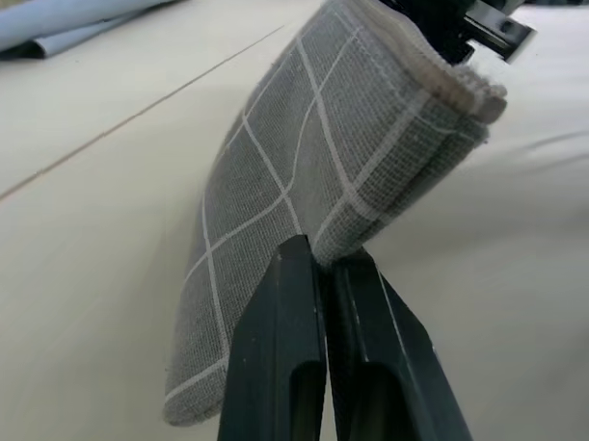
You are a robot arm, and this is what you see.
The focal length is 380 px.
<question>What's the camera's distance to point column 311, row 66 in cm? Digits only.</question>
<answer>12</answer>
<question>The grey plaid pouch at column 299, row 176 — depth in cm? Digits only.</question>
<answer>11</answer>
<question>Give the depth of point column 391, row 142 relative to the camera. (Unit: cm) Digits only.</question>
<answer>6</answer>
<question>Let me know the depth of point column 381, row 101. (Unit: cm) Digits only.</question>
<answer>7</answer>
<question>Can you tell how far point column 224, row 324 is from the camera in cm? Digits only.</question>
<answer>11</answer>
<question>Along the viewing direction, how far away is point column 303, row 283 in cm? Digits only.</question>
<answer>7</answer>
